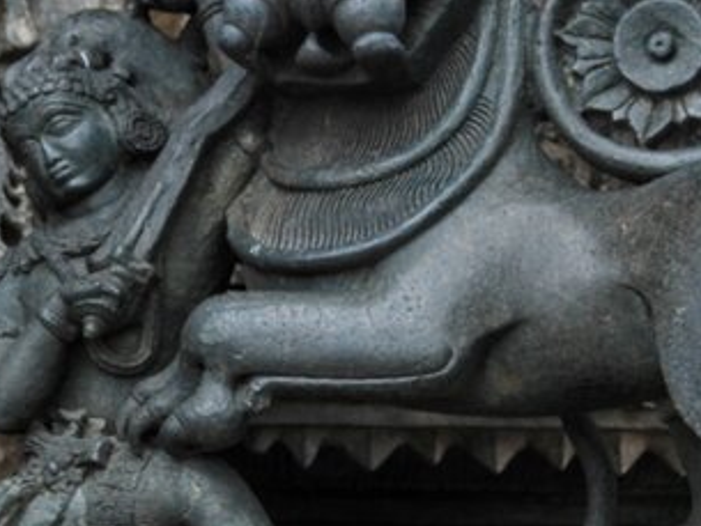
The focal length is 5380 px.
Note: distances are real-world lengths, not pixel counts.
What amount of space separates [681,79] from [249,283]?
1107 mm

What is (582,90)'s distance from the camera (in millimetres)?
11431

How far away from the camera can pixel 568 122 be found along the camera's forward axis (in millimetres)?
11416

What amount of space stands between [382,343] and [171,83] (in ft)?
3.41

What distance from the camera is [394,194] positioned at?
11530mm

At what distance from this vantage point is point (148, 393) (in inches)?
459

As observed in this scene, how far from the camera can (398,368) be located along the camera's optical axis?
11.4 metres

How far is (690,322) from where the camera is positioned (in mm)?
11087

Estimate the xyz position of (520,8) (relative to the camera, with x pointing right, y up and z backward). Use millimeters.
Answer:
(367, 550, -11604)

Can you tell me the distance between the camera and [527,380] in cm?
1138

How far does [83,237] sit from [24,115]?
0.32 meters

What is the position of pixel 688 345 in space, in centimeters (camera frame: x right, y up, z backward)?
(70, -17, -1110)

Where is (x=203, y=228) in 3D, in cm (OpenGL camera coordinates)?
(-32, 8, -1180)

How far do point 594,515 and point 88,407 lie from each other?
115 cm

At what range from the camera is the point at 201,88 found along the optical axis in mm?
12151

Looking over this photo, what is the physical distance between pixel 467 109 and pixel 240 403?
0.80 m

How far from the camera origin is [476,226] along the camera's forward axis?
11372mm

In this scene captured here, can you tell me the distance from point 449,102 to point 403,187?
22 centimetres
